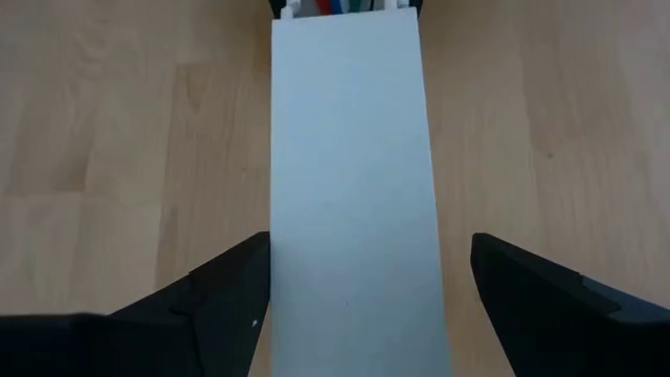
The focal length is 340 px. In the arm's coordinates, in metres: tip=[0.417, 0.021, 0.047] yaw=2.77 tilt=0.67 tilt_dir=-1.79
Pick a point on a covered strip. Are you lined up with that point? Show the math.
Covered strip: at (351, 209)
Spot straight below the gripper: (371, 247)
Offset right in the picture ≈ -0.005 m
Offset up in the picture ≈ 0.009 m
Picture right, in the arm's axes = (cos(yaw), sin(yaw)) = (cos(2.77), sin(2.77)) = (-0.932, 0.363)
Picture up, in the arm's axes = (-sin(yaw), cos(yaw)) = (-0.363, -0.932)
Move = offset right · picture right + offset up · picture up = -0.005 · (-0.932, 0.363) + 0.009 · (-0.363, -0.932) = (0.001, -0.010) m
New position = tip + move = (0.417, 0.021) + (0.001, -0.010) = (0.418, 0.011) m
Distance to move = √(0.001² + (-0.010)²) = 0.010 m
Lined up (within 0.02 m)? 0.010 < 0.02, so yes
